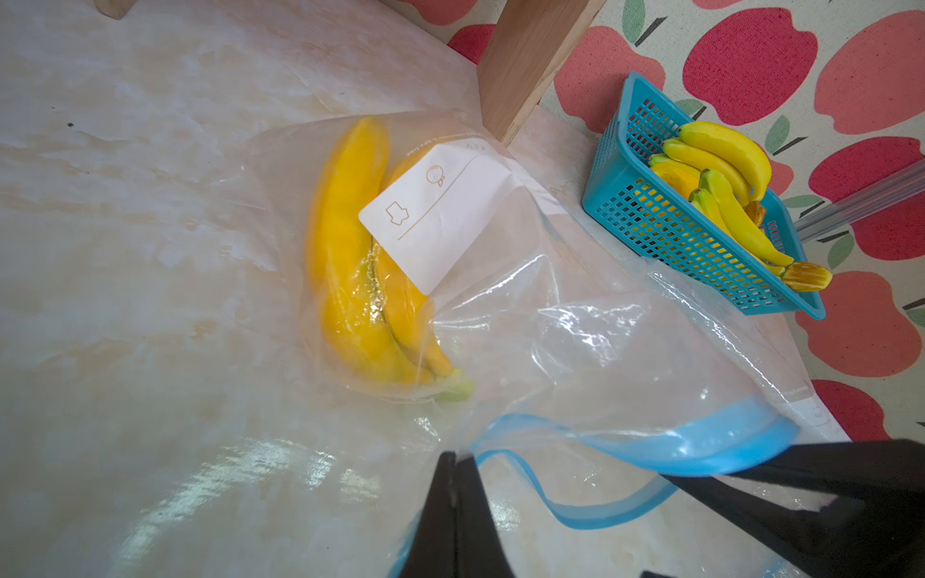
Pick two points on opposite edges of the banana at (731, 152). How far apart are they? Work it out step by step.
Real span ≈ 14.1 cm
Opposite edges: (695, 121), (768, 184)
Apparent span = sqrt((768 - 695)^2 + (184 - 121)^2) = 96 px
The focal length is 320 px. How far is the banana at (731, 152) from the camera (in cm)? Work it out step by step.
Depth = focal length * real span / apparent span = 320 * 14.1 / 96 = 47.0 cm
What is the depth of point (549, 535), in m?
0.250
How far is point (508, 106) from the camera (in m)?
0.394
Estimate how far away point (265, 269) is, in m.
0.244
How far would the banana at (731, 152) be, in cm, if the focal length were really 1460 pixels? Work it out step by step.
Depth = focal length * real span / apparent span = 1460 * 14.1 / 96 = 214.4 cm
